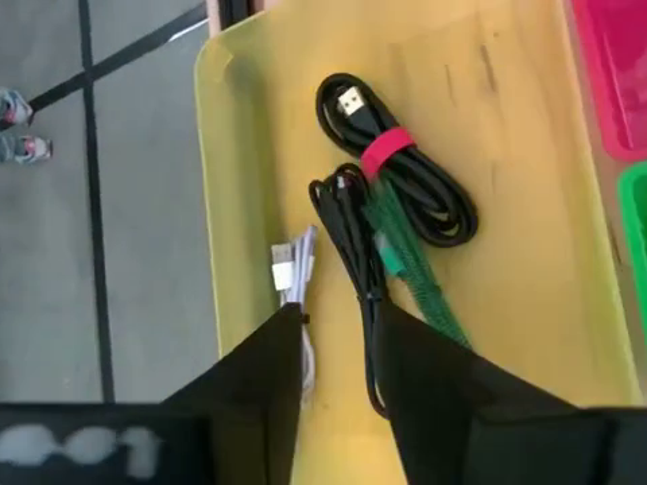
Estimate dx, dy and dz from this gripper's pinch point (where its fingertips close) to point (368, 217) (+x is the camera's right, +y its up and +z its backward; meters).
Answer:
(0.020, 0.034, -0.139)

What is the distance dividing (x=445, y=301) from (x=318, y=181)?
0.100 metres

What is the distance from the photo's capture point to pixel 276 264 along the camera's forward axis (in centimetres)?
27.6

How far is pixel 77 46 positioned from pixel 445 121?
172.7 centimetres

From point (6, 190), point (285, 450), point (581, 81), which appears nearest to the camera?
point (285, 450)

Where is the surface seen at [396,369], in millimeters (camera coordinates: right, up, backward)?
(15, -26, -88)

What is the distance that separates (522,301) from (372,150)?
0.361 feet

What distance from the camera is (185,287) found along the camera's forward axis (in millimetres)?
1211

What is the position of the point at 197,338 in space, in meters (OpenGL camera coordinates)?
(-0.347, -0.265, -1.181)

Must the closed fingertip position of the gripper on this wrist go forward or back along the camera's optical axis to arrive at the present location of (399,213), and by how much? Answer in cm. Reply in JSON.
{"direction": "forward", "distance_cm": 13.0}

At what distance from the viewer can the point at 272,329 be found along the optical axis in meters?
0.088

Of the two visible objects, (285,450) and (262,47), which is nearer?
(285,450)

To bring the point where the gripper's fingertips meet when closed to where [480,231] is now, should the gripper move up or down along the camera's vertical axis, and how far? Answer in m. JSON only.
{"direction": "up", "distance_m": 0.027}

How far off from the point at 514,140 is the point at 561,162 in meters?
0.026

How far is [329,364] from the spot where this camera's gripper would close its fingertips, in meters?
0.166

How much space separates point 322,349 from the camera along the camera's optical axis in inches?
10.61

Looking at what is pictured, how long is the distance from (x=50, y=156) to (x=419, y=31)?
1679 mm

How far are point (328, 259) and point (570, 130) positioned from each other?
0.480 feet

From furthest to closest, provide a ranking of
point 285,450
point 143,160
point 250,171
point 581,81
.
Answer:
point 143,160, point 250,171, point 581,81, point 285,450

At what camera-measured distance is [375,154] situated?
24.0 centimetres

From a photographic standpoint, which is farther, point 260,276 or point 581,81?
point 260,276

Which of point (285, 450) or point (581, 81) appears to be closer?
point (285, 450)

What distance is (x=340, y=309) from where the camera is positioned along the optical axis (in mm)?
267

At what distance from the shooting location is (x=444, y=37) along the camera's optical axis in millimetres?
254

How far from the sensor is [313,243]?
0.875 feet

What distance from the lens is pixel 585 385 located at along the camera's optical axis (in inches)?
8.21

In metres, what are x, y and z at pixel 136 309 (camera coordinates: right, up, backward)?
(-0.567, -0.203, -1.295)
